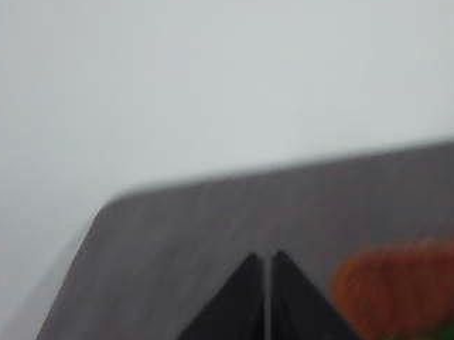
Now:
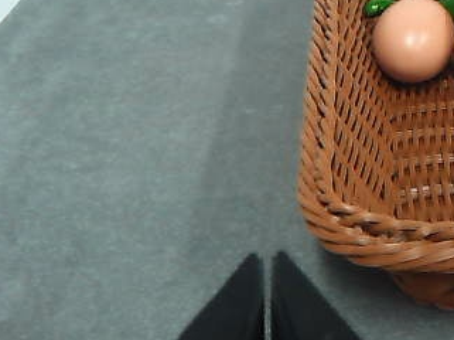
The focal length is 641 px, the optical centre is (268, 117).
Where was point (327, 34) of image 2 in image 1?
out of view
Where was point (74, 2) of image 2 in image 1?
[110, 293]
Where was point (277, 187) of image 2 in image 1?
out of view
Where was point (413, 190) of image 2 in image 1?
out of view
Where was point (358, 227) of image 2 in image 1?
out of view
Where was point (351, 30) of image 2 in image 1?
out of view
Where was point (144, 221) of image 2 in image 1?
out of view
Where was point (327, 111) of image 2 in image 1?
out of view
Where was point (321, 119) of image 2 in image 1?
out of view
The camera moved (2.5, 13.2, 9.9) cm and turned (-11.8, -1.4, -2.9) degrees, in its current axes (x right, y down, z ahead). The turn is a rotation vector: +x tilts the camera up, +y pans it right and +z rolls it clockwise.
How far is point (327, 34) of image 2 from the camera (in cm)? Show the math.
Same point in image 1: out of view, so can't triangulate
Depth by eye ≈ 30.4 cm
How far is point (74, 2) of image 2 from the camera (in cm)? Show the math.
Same point in image 1: (110, 293)
Lens distortion: small
Corrected for the turn = (110, 293) rotated by (11.8, 1.4, 2.9) degrees = (126, 149)
Parallax in y = 149 − 2 = 147 px
Pixels from centre = 149 − 117 = 32 px
Depth = (focal length × move down − pixels from centre × move ahead) ÷ parallax = (641 × 13.2 − 32 × 9.9) ÷ 147 = (8461.2 − 316.8) ÷ 147 = 8144.4 ÷ 147 = 55.4 cm
